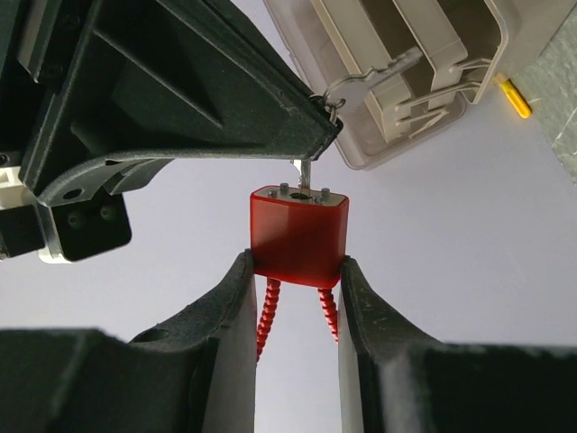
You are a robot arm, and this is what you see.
gripper aperture needed for the padlock near (299,216)?
3.3 cm.

